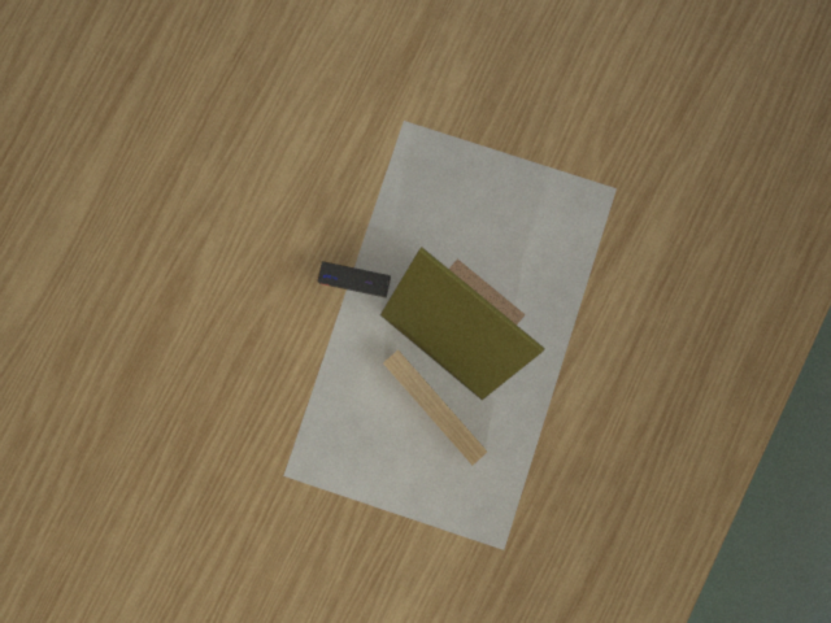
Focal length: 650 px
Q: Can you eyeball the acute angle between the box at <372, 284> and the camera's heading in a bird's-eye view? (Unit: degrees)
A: 75°.
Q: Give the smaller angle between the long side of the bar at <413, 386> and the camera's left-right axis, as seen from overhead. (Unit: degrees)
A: 49°.
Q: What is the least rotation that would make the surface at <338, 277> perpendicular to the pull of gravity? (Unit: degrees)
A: 1°.
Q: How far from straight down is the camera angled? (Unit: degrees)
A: 4°.
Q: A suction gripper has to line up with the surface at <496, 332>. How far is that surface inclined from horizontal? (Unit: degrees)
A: 62°.
